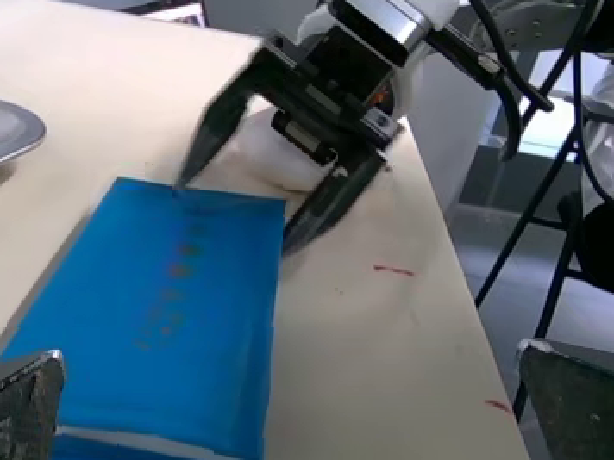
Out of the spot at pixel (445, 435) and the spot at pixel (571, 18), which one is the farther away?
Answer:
The spot at pixel (571, 18).
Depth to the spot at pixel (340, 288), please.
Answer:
31.1 cm.
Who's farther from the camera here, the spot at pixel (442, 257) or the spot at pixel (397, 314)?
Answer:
The spot at pixel (442, 257).
